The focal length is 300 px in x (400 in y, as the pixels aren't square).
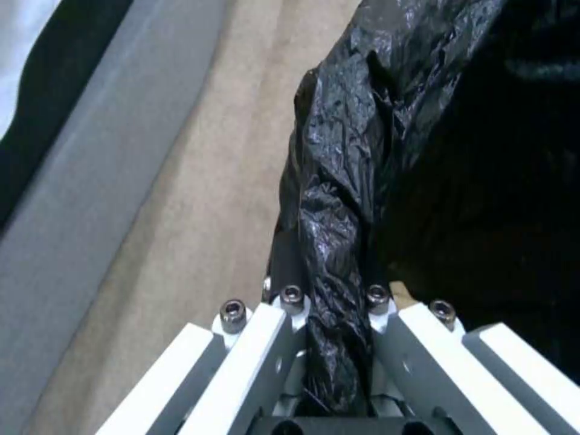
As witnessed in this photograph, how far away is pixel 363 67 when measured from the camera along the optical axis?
0.389 feet

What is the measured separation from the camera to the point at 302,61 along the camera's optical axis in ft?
2.13

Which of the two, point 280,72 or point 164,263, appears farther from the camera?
point 280,72

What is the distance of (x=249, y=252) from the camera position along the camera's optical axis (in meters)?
0.49

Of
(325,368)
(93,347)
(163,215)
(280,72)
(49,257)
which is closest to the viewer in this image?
(325,368)

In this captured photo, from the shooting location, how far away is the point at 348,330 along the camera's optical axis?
0.306 ft

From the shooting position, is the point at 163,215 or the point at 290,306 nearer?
the point at 290,306

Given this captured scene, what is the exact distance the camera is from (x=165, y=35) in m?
0.47

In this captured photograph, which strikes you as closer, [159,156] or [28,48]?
[28,48]

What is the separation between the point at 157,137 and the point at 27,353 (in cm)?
29.4

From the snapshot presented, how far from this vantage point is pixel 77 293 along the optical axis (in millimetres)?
434

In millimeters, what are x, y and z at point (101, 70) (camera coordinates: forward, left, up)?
(376, 243, 144)

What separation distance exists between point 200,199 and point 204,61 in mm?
228

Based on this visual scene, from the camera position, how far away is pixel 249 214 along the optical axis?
51.7 cm

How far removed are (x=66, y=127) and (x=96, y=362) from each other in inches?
10.20

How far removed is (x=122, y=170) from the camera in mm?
453

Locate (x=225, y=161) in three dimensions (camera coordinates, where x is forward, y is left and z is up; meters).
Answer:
(0.561, 0.125, 0.084)

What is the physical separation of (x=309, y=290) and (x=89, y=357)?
47.9 cm

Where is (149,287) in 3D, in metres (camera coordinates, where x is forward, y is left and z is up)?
(0.477, 0.229, -0.081)

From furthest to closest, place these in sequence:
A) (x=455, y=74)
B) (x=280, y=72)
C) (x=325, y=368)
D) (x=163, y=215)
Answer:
(x=280, y=72) → (x=163, y=215) → (x=455, y=74) → (x=325, y=368)

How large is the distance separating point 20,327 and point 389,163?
1.480 feet

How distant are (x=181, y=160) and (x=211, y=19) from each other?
232 mm

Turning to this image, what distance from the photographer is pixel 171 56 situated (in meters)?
0.50
